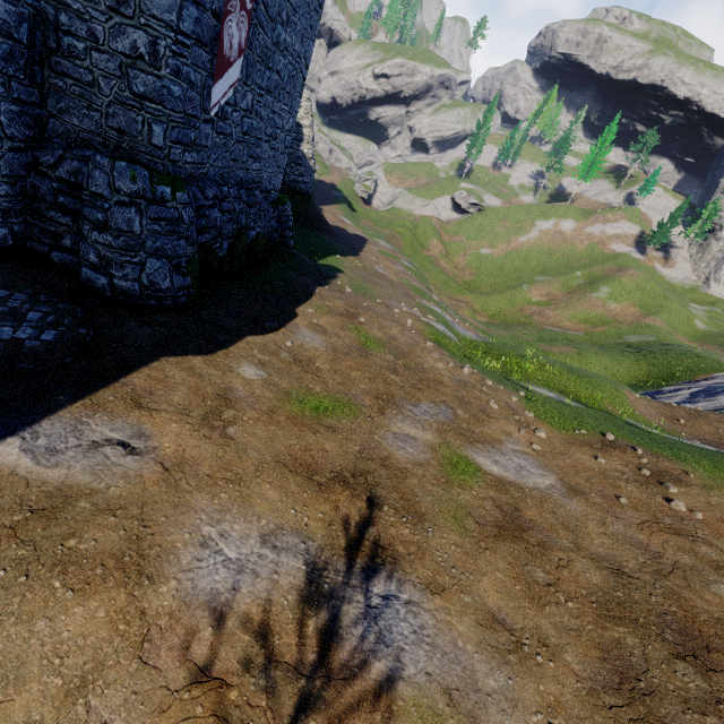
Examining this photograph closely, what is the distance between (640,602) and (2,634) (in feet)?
26.2

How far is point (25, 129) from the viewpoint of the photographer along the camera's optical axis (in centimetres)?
787

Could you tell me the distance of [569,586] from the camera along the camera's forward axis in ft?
18.8

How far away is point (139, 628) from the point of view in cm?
359

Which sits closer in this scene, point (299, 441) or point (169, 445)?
point (169, 445)

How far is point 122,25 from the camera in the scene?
729cm

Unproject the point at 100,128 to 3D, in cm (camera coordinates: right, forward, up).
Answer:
(-588, 813, 525)

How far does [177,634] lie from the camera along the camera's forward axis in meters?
3.68

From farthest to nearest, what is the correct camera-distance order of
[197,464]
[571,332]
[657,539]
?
[571,332] > [657,539] > [197,464]

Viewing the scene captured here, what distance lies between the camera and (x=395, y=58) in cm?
7819

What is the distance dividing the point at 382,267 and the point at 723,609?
28.5 m

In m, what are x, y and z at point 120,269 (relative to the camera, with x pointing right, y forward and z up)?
(-5.46, 8.18, 2.08)

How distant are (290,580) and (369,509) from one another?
1762mm

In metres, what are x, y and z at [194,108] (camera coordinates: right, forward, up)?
(-4.05, 8.72, 6.12)

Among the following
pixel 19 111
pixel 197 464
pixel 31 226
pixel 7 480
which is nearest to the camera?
pixel 7 480

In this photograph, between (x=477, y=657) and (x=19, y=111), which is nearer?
(x=477, y=657)

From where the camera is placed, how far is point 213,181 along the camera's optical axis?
1067cm

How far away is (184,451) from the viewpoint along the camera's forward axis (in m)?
5.41

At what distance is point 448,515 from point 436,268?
55191 millimetres

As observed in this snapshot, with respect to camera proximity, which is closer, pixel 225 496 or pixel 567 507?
pixel 225 496

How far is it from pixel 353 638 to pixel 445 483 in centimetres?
343

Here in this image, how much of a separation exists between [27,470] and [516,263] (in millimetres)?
70917

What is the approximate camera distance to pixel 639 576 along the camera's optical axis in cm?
611
